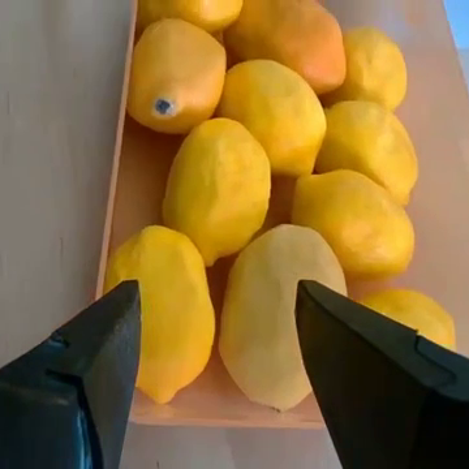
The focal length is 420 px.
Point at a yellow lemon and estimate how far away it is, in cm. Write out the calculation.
Pixel: (345, 206)
Endpoints: (309, 175), (403, 269)
Span in pixels = √((403 − 309)² + (269 − 175)²) = 133 px
Real span ≈ 6.4 cm
Distance = focal length × real span / span in pixels = 420 × 6.4 / 133 = 20.2 cm
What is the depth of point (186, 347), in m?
0.161
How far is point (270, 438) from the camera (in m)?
0.197
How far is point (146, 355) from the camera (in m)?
0.160
